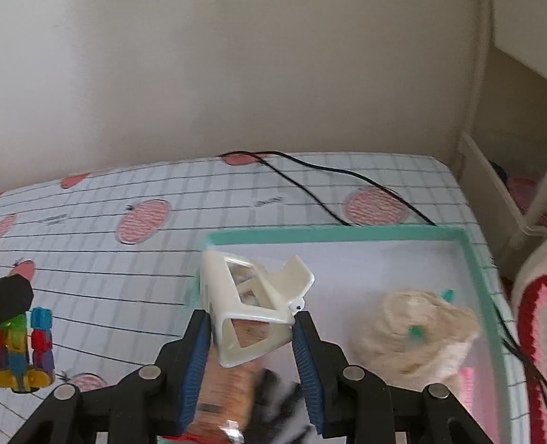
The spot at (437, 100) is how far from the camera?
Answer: I'd estimate 0.366m.
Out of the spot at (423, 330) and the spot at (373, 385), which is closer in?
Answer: Should be the spot at (373, 385).
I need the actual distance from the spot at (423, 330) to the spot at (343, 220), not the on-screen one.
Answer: roughly 0.146m
